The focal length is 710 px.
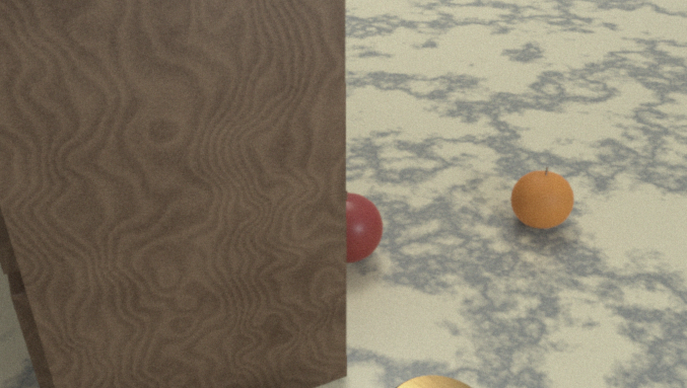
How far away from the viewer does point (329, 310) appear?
1.947ft

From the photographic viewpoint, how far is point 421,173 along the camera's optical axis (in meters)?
0.969

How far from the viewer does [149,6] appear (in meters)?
0.412

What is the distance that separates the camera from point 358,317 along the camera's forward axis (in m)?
0.712

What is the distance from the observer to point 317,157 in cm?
51.6

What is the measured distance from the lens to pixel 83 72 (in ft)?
1.347

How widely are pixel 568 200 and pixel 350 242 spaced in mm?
261

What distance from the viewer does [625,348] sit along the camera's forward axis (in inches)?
26.54

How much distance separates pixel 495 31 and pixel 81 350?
120.1cm

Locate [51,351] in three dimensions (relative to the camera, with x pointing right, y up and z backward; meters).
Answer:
(-0.205, -0.110, -0.486)

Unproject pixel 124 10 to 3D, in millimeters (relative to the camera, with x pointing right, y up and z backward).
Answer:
(-127, 106, -406)

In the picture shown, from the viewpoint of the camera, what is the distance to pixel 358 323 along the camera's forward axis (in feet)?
2.311

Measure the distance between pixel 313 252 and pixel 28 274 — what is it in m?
0.209

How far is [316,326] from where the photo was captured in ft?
1.953

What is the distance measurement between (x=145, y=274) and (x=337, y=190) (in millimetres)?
154

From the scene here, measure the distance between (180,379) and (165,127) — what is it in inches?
8.50

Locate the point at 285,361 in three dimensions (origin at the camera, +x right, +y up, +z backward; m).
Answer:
(-0.049, -0.142, -0.597)
